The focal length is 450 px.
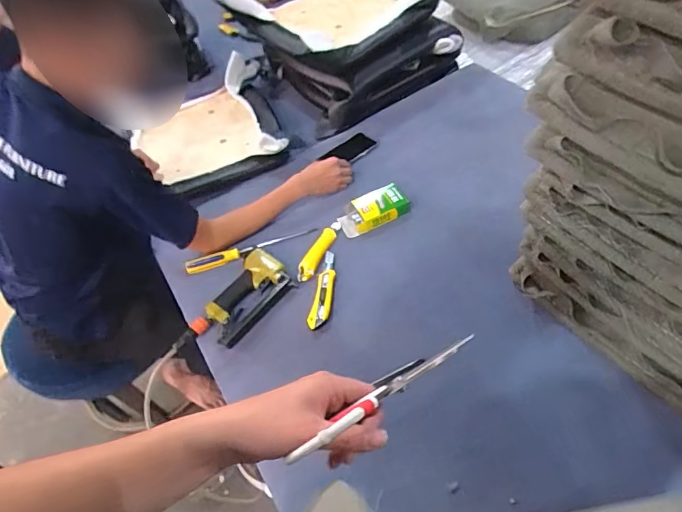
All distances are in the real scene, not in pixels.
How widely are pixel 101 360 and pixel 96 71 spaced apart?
72.1 centimetres

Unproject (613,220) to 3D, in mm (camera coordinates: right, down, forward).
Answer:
(352, -46, 555)

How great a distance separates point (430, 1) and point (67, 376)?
4.679 feet

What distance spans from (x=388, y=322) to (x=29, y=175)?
687 mm

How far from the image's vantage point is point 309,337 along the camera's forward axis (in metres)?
0.91

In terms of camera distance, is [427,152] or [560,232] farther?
[427,152]

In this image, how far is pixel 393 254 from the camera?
0.98 metres

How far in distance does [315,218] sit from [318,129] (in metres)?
0.35

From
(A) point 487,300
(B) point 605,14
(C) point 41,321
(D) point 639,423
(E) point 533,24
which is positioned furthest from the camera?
(E) point 533,24

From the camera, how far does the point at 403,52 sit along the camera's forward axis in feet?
4.25

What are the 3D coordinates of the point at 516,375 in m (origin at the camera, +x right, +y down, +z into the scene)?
(0.300, 0.204, 0.746)

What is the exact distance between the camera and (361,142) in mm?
1251

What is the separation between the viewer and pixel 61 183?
0.85m

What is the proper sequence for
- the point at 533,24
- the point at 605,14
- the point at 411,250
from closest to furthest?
the point at 605,14 < the point at 411,250 < the point at 533,24

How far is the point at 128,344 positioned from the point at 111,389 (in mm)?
182

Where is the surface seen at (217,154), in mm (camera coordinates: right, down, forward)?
(-348, -290, 1328)

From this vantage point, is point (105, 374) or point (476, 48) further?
point (476, 48)

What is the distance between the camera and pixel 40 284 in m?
1.05

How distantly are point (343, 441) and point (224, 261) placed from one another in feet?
2.45

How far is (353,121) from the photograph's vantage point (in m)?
1.32

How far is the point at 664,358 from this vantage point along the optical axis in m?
0.65

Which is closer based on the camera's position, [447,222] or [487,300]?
[487,300]

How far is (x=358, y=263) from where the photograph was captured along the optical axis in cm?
98.6
